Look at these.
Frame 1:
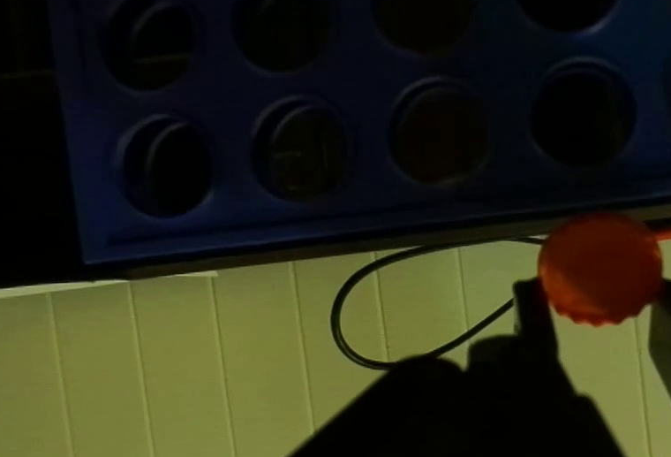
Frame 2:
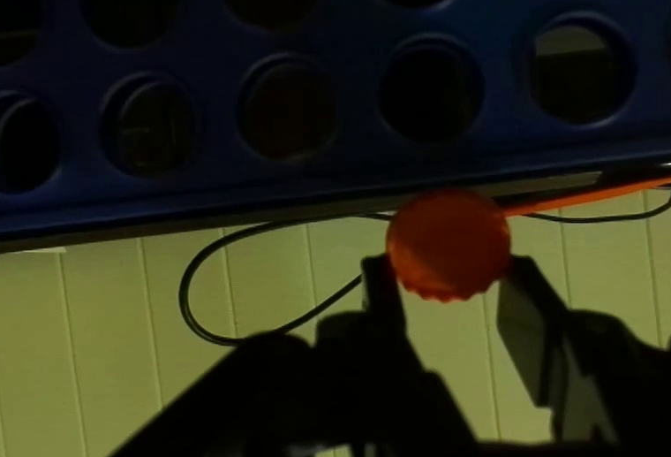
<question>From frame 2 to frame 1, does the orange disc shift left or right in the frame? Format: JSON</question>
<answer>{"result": "right"}</answer>
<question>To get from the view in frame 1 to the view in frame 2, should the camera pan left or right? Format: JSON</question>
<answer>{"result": "right"}</answer>
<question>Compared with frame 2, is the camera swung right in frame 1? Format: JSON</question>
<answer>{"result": "no"}</answer>
